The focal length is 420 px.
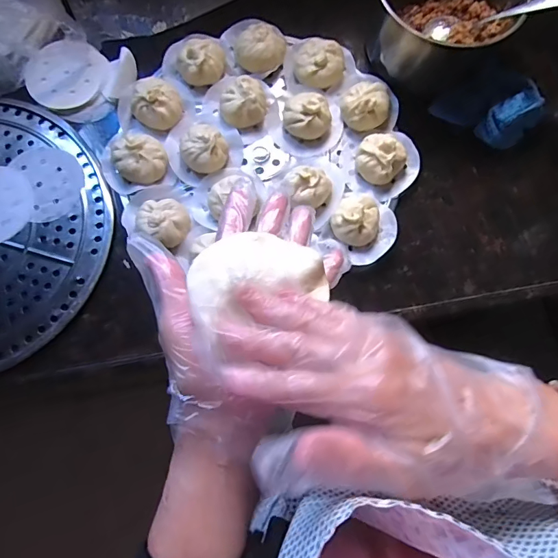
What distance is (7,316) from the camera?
19.01 inches

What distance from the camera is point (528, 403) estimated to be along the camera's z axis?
0.693 feet

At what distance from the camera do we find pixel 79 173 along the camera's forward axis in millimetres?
523

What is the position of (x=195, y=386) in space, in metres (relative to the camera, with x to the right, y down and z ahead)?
(-0.050, 0.064, 0.252)

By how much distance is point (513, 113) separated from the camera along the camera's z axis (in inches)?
20.12

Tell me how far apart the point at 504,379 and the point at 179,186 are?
418 millimetres

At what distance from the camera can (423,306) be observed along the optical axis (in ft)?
1.600

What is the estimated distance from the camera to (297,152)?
54.1cm

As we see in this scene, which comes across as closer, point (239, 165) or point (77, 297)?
point (77, 297)

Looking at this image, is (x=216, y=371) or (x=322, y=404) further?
(x=216, y=371)

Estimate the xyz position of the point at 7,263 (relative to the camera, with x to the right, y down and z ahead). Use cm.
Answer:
(-31.5, -1.8, 49.3)

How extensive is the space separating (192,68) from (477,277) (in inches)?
17.08

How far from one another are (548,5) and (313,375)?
0.513 metres

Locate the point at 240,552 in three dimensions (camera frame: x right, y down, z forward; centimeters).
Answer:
(-2.4, 17.2, 26.7)

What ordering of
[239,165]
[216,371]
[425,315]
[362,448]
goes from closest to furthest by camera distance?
1. [362,448]
2. [216,371]
3. [425,315]
4. [239,165]

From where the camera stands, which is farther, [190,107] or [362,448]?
[190,107]

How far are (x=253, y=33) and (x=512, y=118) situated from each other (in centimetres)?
33.9

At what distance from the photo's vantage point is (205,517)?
0.260m

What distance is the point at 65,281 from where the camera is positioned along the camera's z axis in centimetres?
48.8

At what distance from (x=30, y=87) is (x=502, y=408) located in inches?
24.91

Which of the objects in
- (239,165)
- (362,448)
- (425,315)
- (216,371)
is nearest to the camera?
(362,448)

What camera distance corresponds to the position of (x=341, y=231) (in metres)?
0.490

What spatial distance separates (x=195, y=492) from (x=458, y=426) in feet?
0.536
